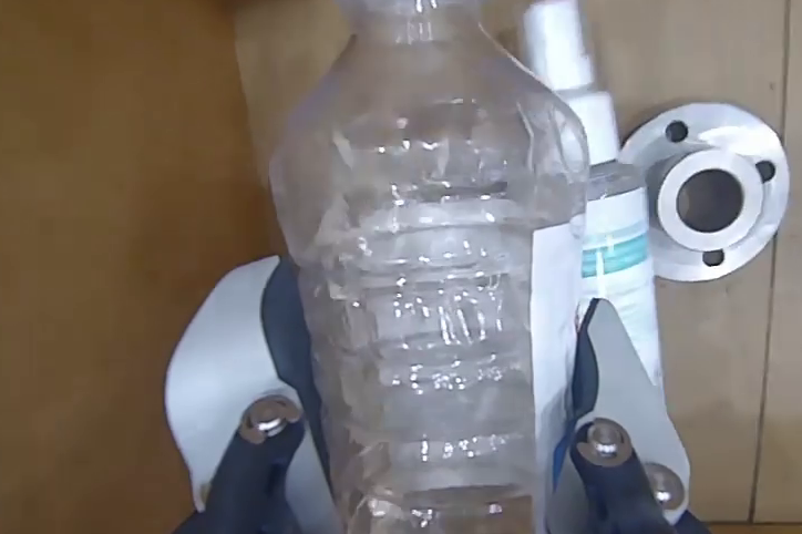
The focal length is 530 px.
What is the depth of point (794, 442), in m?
0.188
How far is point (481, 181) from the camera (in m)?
0.094
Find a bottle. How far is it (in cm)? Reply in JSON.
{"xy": [431, 173], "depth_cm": 9.3}
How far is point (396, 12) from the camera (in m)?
0.099
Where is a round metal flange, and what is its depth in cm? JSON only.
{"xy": [711, 161], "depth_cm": 14.2}
